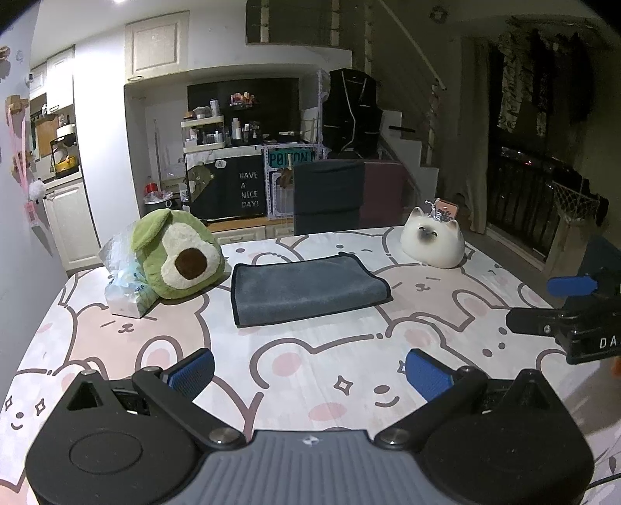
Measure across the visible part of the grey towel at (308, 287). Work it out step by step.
Actual size ≈ 30.4 cm
Endpoints: (231, 296), (383, 279)
Size in pixels = sqrt((383 - 231)^2 + (296 - 279)^2) = 153 px
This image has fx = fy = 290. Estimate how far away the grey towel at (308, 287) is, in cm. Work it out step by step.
Distance from the camera = focal length * actual size / size in pixels = 290 * 30.4 / 153 = 57.6 cm
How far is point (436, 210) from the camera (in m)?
0.674
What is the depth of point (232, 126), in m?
1.946
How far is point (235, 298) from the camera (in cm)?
54.3
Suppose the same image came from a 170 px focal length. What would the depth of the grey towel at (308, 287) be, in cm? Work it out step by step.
Distance from the camera = focal length * actual size / size in pixels = 170 * 30.4 / 153 = 33.8 cm
